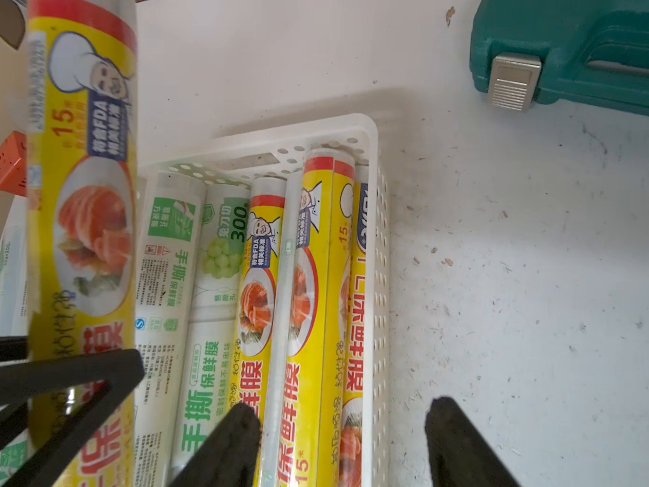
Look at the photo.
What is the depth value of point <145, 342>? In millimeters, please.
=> 249 mm
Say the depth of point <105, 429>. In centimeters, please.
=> 15.0 cm
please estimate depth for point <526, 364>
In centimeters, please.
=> 22.0 cm
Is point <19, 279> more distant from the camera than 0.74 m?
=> No
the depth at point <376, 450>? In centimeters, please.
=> 20.4 cm
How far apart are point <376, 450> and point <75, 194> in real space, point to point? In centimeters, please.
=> 21.3 cm
